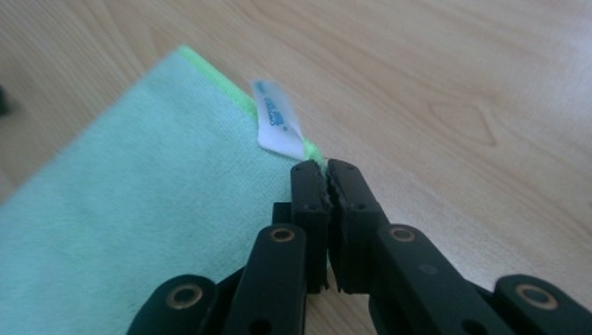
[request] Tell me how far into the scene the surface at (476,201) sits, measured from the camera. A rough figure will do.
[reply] 5 inches
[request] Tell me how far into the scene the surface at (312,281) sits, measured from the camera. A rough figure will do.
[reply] 3 inches
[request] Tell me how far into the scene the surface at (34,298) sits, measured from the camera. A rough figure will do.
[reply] 5 inches
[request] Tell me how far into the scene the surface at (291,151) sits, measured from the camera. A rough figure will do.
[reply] 5 inches
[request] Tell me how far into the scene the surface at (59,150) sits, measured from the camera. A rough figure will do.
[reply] 6 inches
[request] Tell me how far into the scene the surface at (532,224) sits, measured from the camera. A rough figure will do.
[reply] 4 inches
